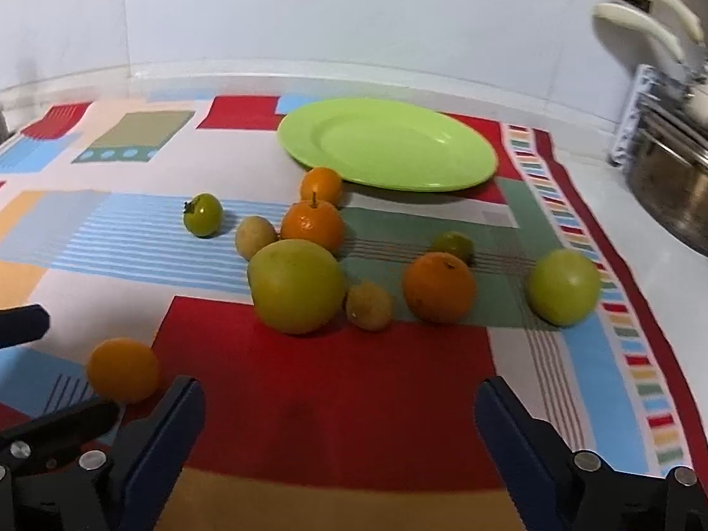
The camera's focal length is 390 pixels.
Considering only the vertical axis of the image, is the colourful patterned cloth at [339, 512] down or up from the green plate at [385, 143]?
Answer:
Down
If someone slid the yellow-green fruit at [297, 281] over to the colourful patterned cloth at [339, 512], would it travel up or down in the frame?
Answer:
Down
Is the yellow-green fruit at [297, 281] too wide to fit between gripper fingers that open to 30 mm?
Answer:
Yes
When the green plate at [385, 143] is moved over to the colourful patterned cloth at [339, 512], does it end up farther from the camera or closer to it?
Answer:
Closer
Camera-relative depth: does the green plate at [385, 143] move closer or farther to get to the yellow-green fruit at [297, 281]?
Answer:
Closer
